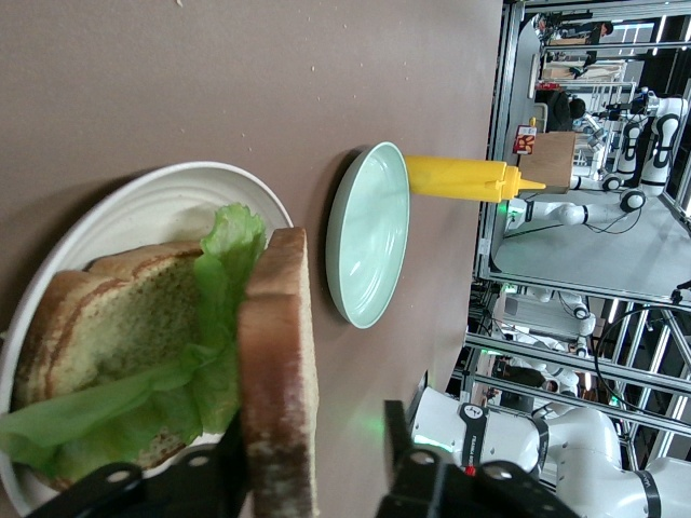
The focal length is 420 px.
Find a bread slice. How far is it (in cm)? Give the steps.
Position in the image: (112, 313)
Edge pixels: (23, 344), (196, 293)
Span in the image = √((196 − 23)² + (344 − 293)²) = 180 px
Real span ≈ 7.7 cm
Distance from the camera = focal length × real span / span in the image = 420 × 7.7 / 180 = 18.0 cm
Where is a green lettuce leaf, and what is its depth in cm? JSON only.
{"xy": [211, 325], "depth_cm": 21.3}
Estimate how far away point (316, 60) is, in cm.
33.8
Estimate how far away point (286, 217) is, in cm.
28.8
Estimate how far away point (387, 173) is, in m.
0.50
